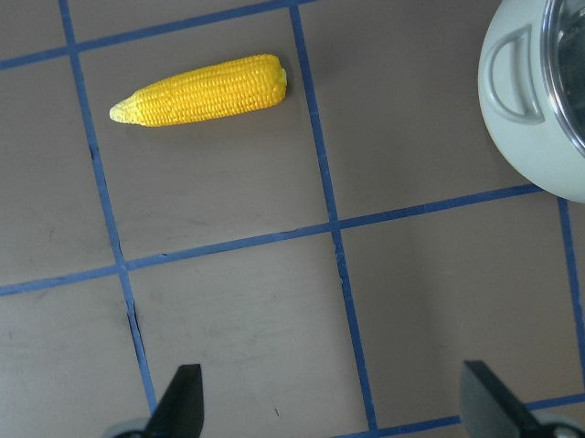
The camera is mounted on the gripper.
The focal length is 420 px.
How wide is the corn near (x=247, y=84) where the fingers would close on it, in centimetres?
Roughly 5.0 cm.
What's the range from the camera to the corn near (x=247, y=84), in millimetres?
407 mm or so.
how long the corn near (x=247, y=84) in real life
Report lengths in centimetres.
That's around 18.7 cm.
